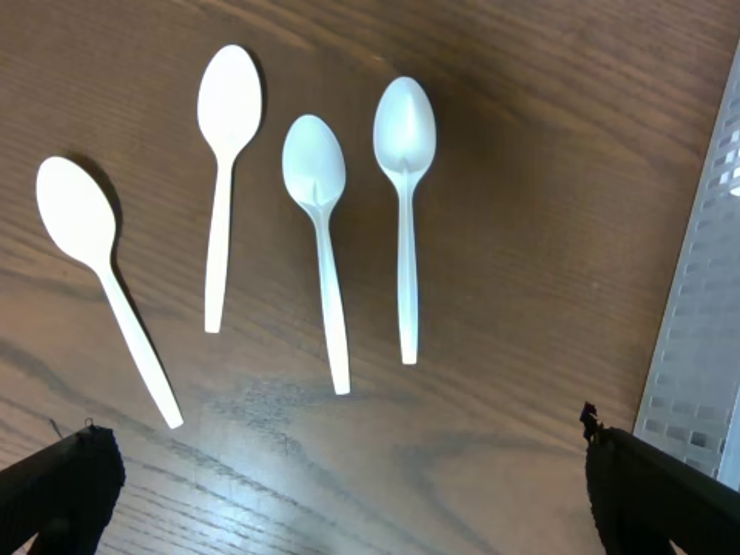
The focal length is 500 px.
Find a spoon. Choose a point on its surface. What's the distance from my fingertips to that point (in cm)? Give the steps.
Where the fingertips would meet: at (343, 455), depth ~ 9.5 cm
Spoon: at (74, 207), depth ~ 28.6 cm
Ahead = object depth - fingertip depth = 28.6 - 9.5 = 19.1 cm
Right of the fingertips ~ -15.6 cm
Down from the fingertips ~ -7.5 cm
Total distance = sqrt(ahead**2 + right**2 + down**2) = sqrt(19.1**2 + (-15.6)**2 + (-7.5)**2) = 25.8 cm
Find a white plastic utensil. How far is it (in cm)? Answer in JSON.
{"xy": [315, 176], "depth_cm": 29.7}
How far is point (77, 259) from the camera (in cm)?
29.2
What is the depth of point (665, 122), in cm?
31.6
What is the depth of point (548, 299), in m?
0.301
